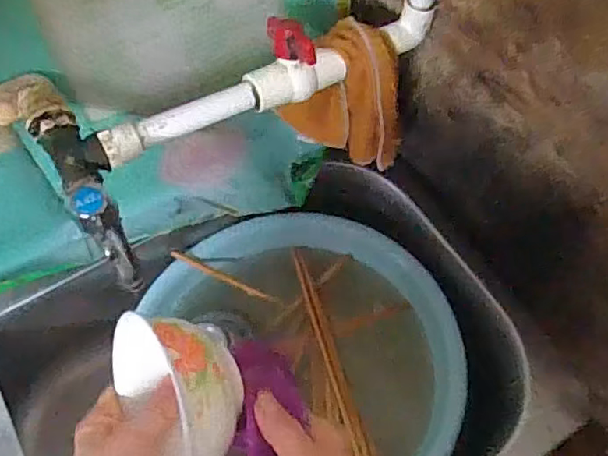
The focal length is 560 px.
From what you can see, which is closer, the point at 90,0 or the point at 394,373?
the point at 90,0

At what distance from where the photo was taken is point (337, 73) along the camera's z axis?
0.453 m

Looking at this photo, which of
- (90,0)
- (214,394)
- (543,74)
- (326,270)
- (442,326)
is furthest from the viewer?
(326,270)

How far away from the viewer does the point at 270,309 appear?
0.637 m

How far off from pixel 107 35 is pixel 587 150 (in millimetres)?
384

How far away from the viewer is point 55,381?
0.632 metres

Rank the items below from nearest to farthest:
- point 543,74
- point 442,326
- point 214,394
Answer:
point 214,394
point 543,74
point 442,326

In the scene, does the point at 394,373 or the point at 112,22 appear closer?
the point at 112,22

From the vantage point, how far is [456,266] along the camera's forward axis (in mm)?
585

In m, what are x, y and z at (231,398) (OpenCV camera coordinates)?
(-0.043, 0.101, 0.333)

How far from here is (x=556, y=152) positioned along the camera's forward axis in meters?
0.480

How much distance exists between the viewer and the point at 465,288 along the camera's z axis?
58.2 centimetres

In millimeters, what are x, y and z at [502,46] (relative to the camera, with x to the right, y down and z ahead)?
(161, -148, 453)

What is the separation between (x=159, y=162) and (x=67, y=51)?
171 mm

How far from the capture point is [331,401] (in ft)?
1.871

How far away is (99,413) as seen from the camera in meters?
0.377

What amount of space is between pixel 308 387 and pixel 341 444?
0.247m

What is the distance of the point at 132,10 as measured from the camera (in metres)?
0.408

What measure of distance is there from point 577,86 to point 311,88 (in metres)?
0.203

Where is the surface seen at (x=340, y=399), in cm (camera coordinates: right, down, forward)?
(3.7, 17.4, 57.0)

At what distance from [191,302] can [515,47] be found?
412mm

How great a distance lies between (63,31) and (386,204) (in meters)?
0.360

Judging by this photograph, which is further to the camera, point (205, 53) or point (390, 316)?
point (390, 316)
